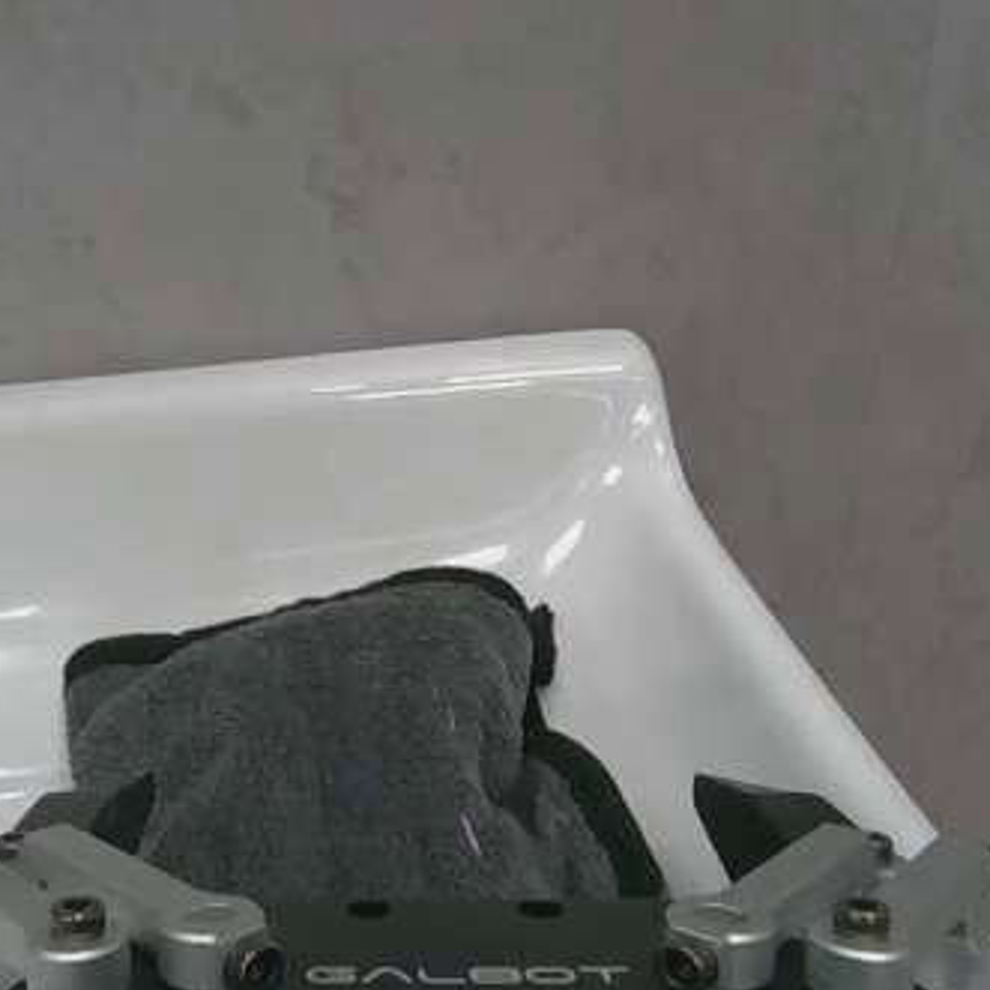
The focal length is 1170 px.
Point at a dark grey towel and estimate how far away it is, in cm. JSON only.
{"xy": [327, 746], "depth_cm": 21.8}
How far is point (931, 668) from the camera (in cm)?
41.1
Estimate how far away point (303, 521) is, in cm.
30.3
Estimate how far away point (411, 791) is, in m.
0.21
